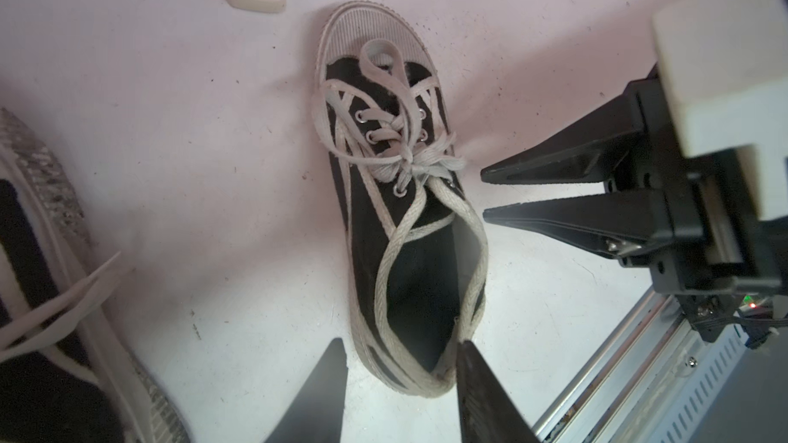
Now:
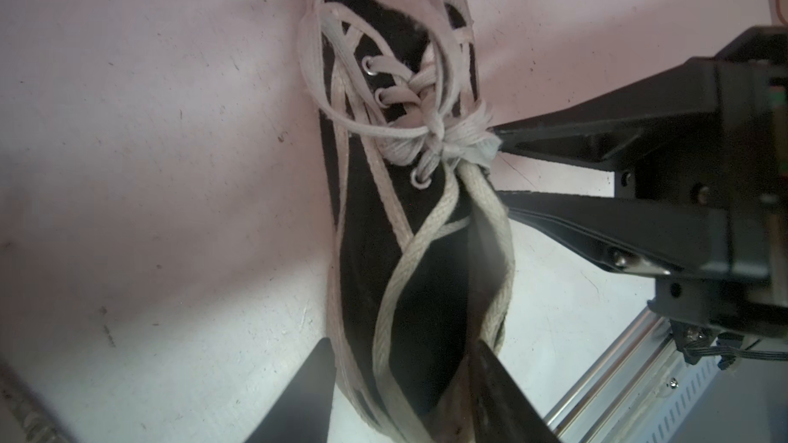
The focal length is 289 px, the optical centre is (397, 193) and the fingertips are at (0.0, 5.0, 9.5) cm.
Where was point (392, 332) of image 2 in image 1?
[387, 296]
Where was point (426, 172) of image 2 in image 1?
[403, 185]
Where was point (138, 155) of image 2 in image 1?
[209, 201]
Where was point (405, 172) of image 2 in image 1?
[389, 187]
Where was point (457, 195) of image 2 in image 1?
[424, 199]
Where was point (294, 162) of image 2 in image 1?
[315, 193]
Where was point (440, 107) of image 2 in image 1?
[408, 142]
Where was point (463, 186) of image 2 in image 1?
[432, 193]
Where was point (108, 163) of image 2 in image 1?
[190, 209]
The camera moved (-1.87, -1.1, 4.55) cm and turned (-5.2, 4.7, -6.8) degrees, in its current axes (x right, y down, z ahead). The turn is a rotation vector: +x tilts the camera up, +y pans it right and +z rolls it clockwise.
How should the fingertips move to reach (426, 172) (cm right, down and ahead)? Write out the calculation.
Match in image 1: (403, 185)
Lens distortion: small
Without the rotation = (403, 185) rotated by (5.2, -4.7, 6.8) degrees = (382, 158)
Disparity in x = 382 - 426 = -44 px
Pixels from centre = 382 - 397 = -15 px
Depth = (focal length × move right - pixels from centre × move ahead) / disparity = (289 × (-1.87) - (-15) × 4.55) / (-44) = (-540.43 - (-68.25)) / (-44) = -472.18 / (-44) = 10.7 cm
Right of the camera = (x - centre x) × depth / focal length = (426 - 397) × 10.7 / 289 = 1.1 cm
Down from the camera = (y - centre y) × depth / focal length = (172 - 193) × 10.7 / 289 = -0.8 cm
Offset = (right, down, depth) - fingertips = (1.1, -0.8, 10.7) - (0.0, 5.0, 9.5) = (1.1, -5.8, 1.2) cm
Between the fingers? no
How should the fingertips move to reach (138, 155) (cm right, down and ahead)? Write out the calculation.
Match in image 1: (209, 201)
Lens distortion: small
Without the rotation = (209, 201) rotated by (5.2, -4.7, 6.8) degrees = (174, 149)
Disparity in x = 174 - 138 = 36 px
Pixels from centre = 174 - 397 = -223 px
Depth = (focal length × move right - pixels from centre × move ahead) / disparity = (289 × (-1.87) - (-223) × 4.55) / 36 = (-540.43 - (-1014.65)) / 36 = 474.22 / 36 = 13.2 cm
Right of the camera = (x - centre x) × depth / focal length = (138 - 397) × 13.2 / 289 = -11.8 cm
Down from the camera = (y - centre y) × depth / focal length = (155 - 193) × 13.2 / 289 = -1.7 cm
Offset = (right, down, depth) - fingertips = (-11.8, -1.7, 13.2) - (0.0, 5.0, 9.5) = (-11.8, -6.7, 3.7) cm
Between the fingers? no
